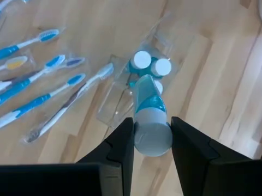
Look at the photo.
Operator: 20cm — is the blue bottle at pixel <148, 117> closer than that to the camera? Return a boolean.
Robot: True
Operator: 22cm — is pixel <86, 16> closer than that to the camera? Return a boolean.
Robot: False
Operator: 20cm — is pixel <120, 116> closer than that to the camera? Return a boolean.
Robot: False
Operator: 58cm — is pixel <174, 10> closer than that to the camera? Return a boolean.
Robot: True
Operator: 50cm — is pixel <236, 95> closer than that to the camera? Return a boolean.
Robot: True
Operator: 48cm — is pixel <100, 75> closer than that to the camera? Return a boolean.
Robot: True
